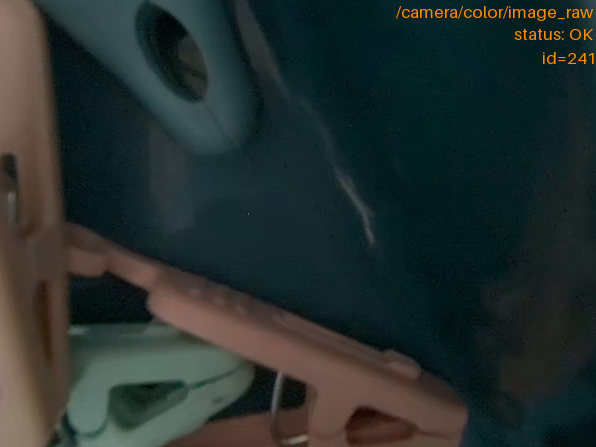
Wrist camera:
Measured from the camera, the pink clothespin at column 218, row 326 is 8 cm away.
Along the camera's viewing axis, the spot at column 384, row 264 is 9 cm out.
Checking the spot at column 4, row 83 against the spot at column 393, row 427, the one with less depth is the spot at column 4, row 83.
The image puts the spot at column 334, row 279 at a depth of 9 cm.
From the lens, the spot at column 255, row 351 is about 8 cm away.
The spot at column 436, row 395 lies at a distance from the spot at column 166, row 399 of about 5 cm.
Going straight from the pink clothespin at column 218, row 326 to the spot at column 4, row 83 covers 4 cm.
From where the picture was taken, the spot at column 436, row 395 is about 8 cm away.
